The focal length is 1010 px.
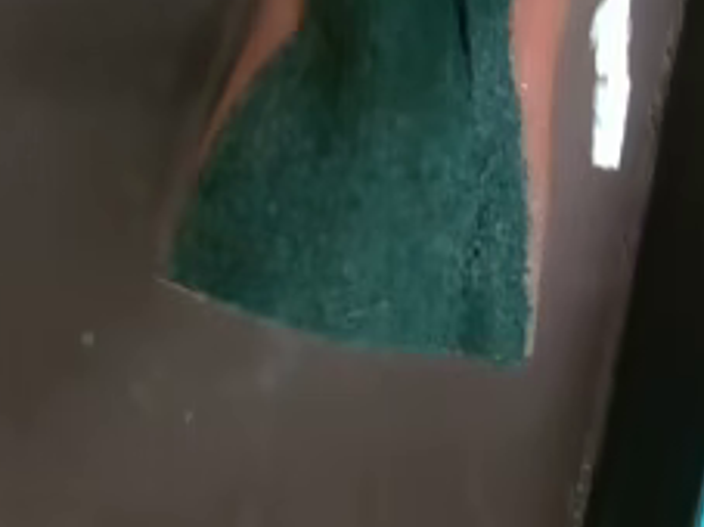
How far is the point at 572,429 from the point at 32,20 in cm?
10.3

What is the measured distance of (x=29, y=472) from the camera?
0.580 ft

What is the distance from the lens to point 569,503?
0.170 meters

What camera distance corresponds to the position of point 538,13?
141 mm

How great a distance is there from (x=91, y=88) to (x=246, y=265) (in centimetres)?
4.2

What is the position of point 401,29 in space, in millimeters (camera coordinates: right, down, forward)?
(7, -29, 129)

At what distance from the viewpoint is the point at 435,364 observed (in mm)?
166

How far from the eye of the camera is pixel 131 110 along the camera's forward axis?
0.532 ft

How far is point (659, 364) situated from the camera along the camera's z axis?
0.152 metres

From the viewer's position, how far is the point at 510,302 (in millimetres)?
137

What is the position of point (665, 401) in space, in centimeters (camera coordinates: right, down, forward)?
(4.8, 2.1, 15.0)

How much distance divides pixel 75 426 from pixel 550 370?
0.076 meters

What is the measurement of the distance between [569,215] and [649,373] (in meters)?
0.028

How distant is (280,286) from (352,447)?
43mm

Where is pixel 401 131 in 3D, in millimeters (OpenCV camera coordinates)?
(7, -17, 132)

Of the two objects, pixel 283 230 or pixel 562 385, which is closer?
pixel 283 230

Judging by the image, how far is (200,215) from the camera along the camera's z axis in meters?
0.139

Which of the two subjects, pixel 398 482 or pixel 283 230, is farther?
pixel 398 482

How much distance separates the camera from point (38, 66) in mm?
162

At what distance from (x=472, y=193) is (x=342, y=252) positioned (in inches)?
0.74

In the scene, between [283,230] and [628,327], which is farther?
[628,327]
